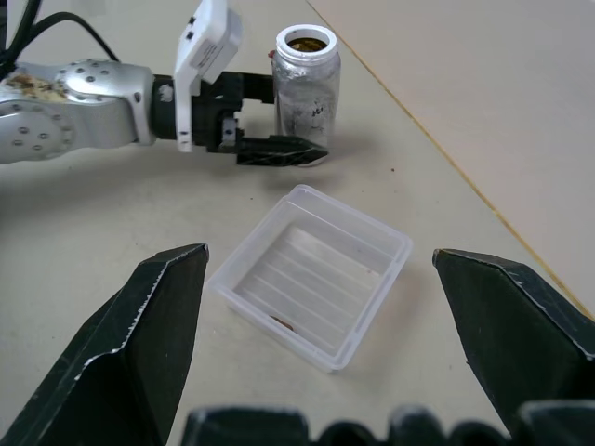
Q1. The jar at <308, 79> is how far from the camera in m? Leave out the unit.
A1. 0.292

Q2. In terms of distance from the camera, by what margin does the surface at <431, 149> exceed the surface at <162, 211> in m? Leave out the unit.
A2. 0.052

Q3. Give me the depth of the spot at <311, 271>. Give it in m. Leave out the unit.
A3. 0.282

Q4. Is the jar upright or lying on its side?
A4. Upright

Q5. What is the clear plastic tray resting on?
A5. The clear plastic tray is resting on a pale, flat surface.

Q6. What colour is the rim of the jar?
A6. White

